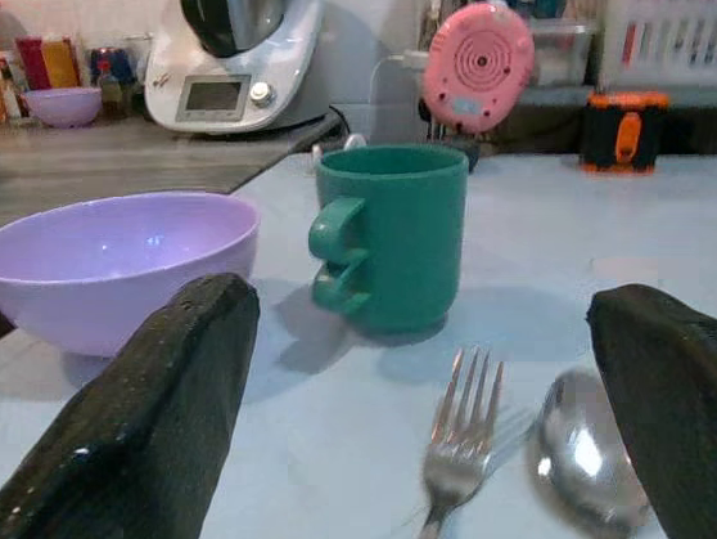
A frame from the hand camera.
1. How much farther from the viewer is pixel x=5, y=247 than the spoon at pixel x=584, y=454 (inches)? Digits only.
3.5
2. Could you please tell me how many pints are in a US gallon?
Eight pints
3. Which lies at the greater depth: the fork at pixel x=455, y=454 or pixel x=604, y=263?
pixel x=604, y=263
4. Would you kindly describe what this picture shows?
A gripper's two dark fingers frame a pale table with a purple bowl, a green mug, a fork and a spoon, with a white kitchen machine and other items in the background.
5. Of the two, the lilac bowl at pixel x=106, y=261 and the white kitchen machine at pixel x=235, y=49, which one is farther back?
white kitchen machine
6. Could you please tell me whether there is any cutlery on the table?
Yes, there is.
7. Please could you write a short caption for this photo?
Tableware between a gripper's dark fingers
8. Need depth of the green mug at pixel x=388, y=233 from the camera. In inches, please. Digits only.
9.8
